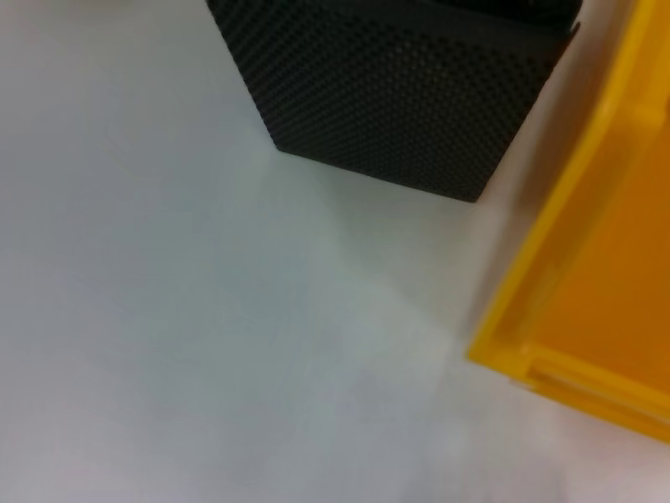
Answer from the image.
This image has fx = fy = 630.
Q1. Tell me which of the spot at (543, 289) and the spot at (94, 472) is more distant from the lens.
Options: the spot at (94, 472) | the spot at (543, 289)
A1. the spot at (94, 472)

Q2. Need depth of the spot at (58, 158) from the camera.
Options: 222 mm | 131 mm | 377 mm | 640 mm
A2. 222 mm

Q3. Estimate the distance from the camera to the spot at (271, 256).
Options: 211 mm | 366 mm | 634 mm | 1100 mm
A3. 211 mm

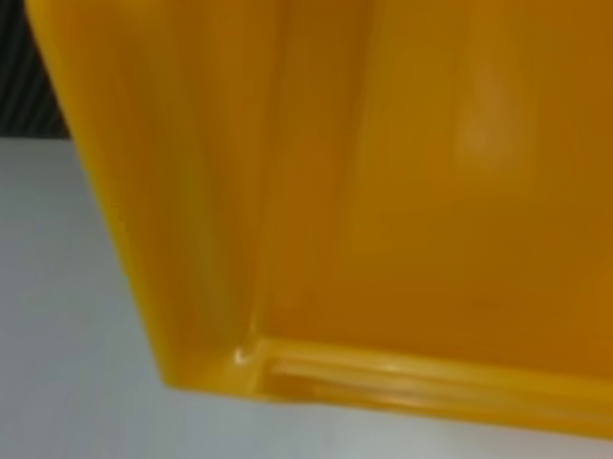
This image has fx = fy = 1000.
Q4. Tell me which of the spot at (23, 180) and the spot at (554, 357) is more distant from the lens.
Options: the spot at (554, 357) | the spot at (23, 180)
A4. the spot at (23, 180)

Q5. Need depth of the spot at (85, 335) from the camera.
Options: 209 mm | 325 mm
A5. 209 mm

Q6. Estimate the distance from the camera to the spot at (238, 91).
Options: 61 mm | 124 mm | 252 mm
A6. 124 mm

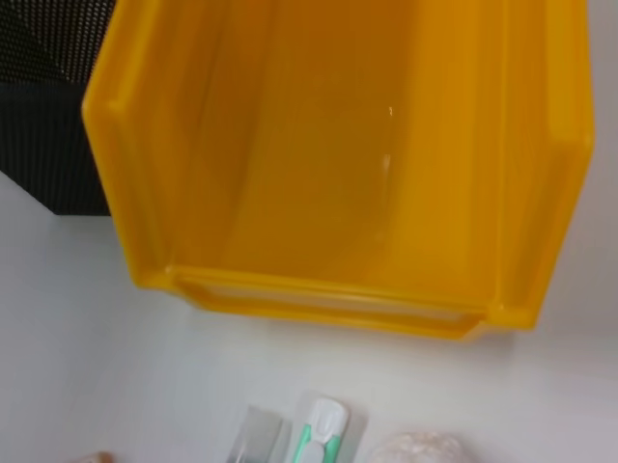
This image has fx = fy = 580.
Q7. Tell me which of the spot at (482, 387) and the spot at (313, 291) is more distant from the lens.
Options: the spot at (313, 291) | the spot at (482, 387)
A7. the spot at (482, 387)

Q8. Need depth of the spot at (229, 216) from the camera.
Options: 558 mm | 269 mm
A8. 269 mm

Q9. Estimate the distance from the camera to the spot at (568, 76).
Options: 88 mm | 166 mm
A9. 166 mm

